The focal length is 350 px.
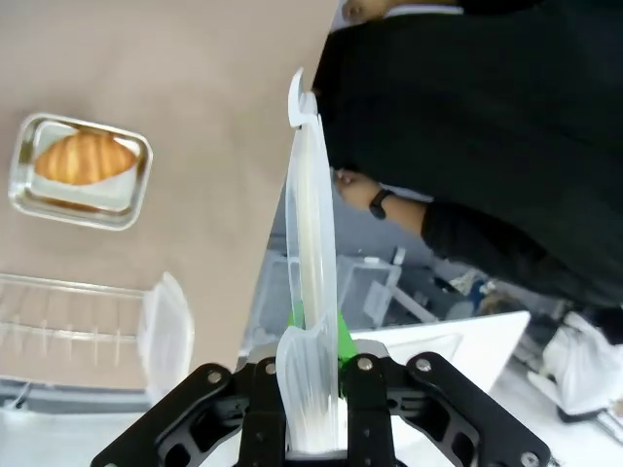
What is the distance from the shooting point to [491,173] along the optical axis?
0.42 m

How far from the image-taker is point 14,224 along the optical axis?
38.0 cm

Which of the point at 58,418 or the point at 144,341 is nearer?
the point at 144,341

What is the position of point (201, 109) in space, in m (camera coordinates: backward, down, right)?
(-0.465, -0.188, -0.157)

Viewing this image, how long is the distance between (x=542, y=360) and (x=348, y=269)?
73.59 inches

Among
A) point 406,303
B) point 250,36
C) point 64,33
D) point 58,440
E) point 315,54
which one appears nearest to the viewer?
point 64,33

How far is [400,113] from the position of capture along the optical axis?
503 millimetres

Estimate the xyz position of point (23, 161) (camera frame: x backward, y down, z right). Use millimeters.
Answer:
(-348, -107, -380)

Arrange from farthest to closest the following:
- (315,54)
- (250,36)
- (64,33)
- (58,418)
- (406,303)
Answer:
(406,303), (58,418), (315,54), (250,36), (64,33)

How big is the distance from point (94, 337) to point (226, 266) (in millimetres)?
261

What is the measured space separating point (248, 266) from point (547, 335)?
2.72 metres

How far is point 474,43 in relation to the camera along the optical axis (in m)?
0.39

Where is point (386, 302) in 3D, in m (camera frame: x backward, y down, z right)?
(-2.022, 0.350, 0.436)

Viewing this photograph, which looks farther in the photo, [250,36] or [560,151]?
[250,36]

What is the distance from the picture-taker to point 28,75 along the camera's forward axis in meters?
0.32

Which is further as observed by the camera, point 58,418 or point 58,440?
point 58,418

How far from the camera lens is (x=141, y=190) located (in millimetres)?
437

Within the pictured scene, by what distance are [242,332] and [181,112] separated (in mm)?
401

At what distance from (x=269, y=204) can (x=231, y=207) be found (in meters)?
0.06

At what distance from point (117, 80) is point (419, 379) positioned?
1.607ft

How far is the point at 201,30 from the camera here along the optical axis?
419 millimetres

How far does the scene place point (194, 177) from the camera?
1.635 feet

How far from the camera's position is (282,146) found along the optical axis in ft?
1.80
